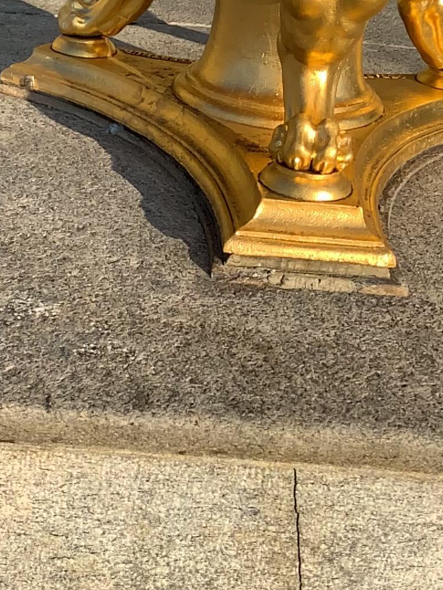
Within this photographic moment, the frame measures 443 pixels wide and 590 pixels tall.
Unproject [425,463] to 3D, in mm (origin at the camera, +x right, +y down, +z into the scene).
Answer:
(190, 158, 879)

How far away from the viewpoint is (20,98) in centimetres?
148

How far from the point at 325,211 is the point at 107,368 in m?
0.33

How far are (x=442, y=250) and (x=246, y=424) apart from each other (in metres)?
0.45

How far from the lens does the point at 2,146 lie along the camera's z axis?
4.23 feet

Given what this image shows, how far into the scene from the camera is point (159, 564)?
3.48ft

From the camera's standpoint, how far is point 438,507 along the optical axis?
1.04m

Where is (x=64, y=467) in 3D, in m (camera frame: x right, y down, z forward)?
(-0.17, 0.19, 0.99)

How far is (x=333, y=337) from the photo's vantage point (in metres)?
0.95

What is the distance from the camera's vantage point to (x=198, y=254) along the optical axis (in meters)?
1.08

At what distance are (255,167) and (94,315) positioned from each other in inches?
11.8

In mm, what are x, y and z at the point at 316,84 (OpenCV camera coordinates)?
(110, -244, 1074)

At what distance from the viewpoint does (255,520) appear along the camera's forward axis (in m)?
1.03

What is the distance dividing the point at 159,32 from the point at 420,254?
102 cm

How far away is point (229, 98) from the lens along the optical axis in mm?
1280

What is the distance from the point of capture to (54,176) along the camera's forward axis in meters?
1.22
